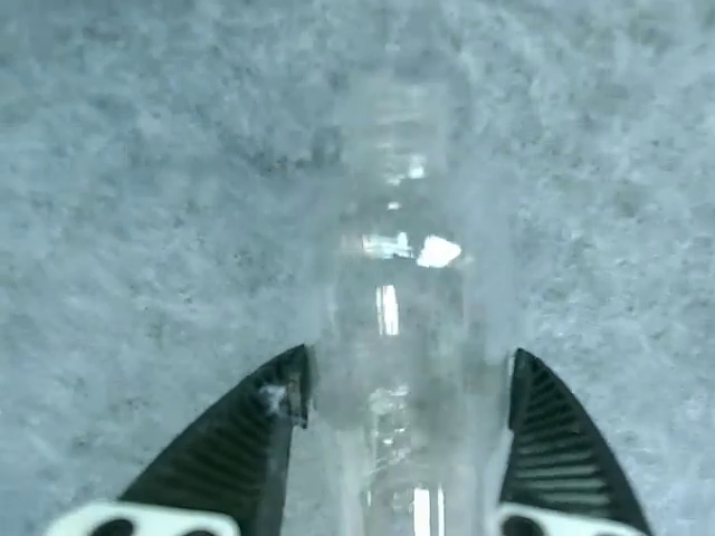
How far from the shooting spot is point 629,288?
0.119 metres

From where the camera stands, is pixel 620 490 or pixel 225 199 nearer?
pixel 620 490

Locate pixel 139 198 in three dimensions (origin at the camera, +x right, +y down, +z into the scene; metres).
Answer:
(-0.053, -0.016, 0.117)

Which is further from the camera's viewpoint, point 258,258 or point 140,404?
point 140,404

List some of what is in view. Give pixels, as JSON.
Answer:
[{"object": "clear bottle", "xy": [407, 279]}]

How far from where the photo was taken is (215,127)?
0.357 feet

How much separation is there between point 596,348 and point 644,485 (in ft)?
0.170

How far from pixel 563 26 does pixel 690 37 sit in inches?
0.98

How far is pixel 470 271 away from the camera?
120 mm

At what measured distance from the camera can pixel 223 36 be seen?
10.1cm

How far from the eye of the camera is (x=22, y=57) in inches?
4.12

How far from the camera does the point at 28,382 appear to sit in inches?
5.64

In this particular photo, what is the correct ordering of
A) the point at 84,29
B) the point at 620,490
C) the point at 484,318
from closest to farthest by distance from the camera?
1. the point at 620,490
2. the point at 84,29
3. the point at 484,318

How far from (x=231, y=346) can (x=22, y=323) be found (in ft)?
0.183

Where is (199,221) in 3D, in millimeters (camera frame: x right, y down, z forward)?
(-40, -11, 119)

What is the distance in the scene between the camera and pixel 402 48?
101 mm

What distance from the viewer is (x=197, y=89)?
0.347ft

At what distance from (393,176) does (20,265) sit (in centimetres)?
9.6
